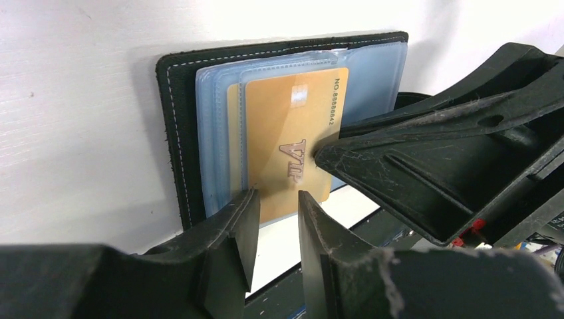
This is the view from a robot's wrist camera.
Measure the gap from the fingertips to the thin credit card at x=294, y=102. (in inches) 1.9 inches
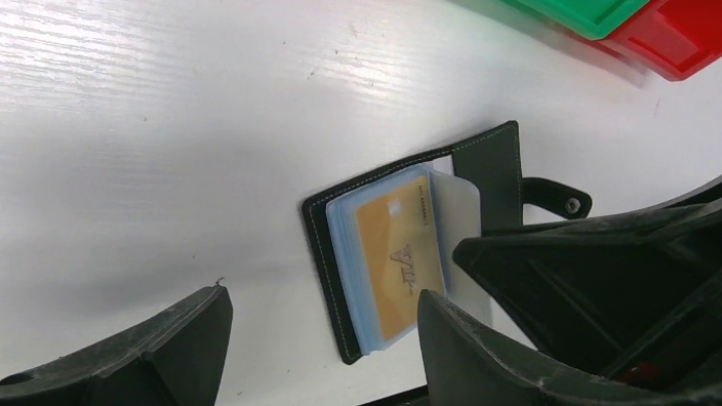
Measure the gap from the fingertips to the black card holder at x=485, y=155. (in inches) 6.8 inches
